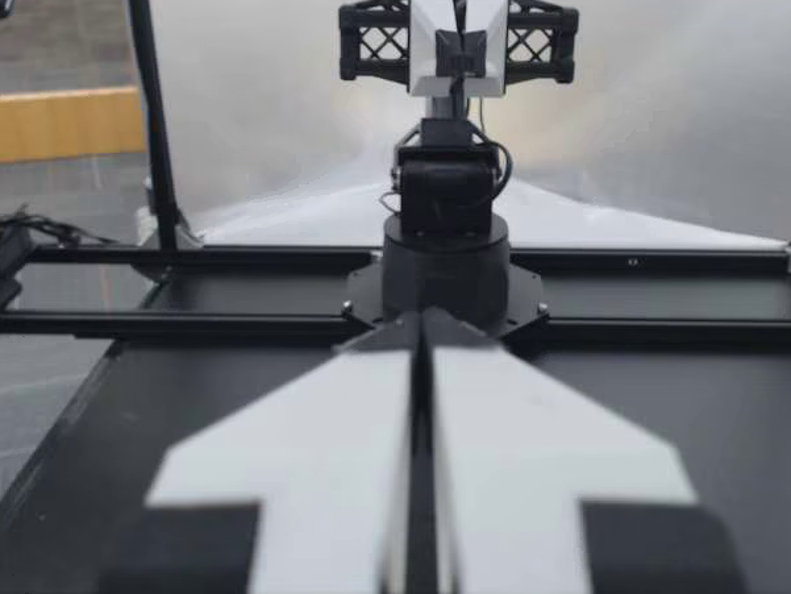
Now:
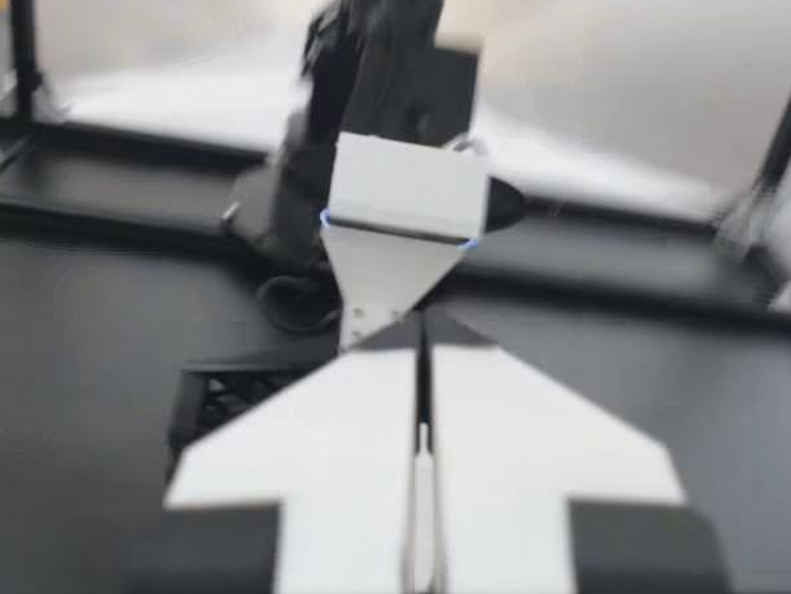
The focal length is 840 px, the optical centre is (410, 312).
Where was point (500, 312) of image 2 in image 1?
[590, 359]
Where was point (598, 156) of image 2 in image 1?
[667, 209]
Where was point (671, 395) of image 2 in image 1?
[753, 413]
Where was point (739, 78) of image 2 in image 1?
[784, 121]
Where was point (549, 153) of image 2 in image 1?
[622, 213]
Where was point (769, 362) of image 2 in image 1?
out of view
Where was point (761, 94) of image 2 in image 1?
out of view
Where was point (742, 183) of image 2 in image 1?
out of view
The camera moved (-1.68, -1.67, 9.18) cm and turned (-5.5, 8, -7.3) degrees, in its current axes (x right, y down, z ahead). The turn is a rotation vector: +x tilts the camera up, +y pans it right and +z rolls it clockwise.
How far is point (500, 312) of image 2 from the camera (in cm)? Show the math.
In image 1: (590, 359)
Lens distortion: small
With the camera's turn undone = (590, 359) rotated by (5.5, -8, 7.3) degrees = (468, 293)
Parallax in x = 468 − 500 = -32 px
Pixels from centre = 468 − 410 = 58 px
Depth = (focal length × move right − pixels from centre × move ahead) / parallax = (840 × (-1.68) − 58 × 9.18) / (-32) = (-1411.2 − 532.44) / (-32) = -1943.64 / (-32) = 60.7 cm
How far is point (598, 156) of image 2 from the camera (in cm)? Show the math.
In image 1: (667, 209)
Lens distortion: small
With the camera's turn undone = (667, 209) rotated by (5.5, -8, 7.3) degrees = (562, 157)
Parallax in x = 562 − 598 = -36 px
Pixels from centre = 562 − 410 = 152 px
Depth = (focal length × move right − pixels from centre × move ahead) / parallax = (840 × (-1.68) − 152 × 9.18) / (-36) = (-1411.2 − 1395.36) / (-36) = -2806.56 / (-36) = 78.0 cm
